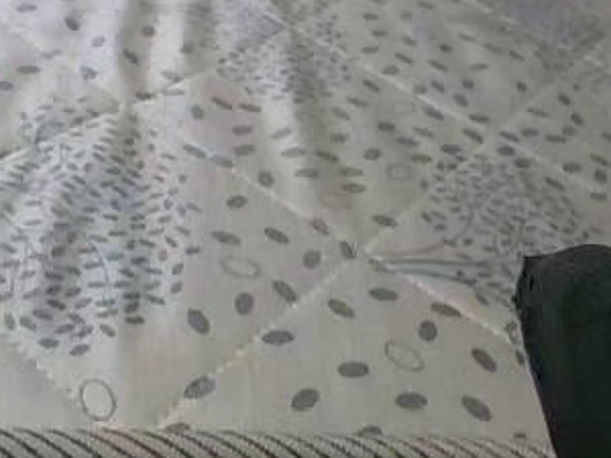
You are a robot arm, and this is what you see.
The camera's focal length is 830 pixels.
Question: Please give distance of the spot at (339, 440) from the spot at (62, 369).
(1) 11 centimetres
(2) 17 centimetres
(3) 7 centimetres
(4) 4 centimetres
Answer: (3)

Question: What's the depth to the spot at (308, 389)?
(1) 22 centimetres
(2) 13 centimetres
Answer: (1)

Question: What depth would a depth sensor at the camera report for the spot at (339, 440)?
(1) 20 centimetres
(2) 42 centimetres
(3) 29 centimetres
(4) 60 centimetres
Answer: (1)

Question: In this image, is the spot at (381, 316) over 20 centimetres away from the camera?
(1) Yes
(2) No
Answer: (1)

